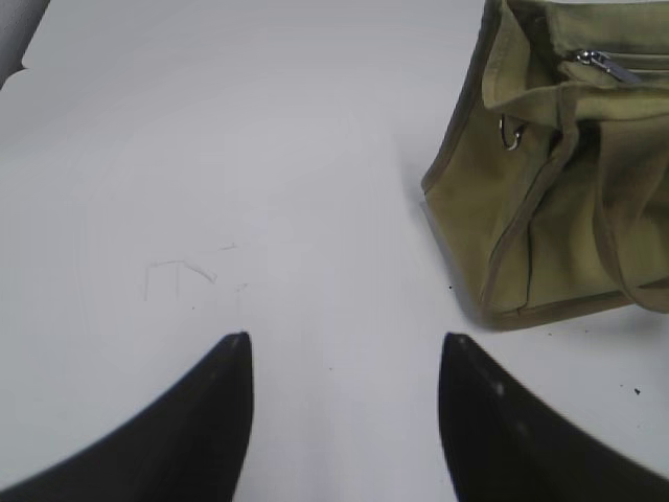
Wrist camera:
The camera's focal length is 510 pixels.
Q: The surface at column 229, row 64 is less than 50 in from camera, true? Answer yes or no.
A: yes
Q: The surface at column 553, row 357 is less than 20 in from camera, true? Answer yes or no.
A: yes
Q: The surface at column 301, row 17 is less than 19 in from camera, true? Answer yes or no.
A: no
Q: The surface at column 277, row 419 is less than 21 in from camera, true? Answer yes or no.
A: yes
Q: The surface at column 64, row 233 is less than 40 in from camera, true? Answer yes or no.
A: yes
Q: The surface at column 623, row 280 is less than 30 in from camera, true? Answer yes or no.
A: yes
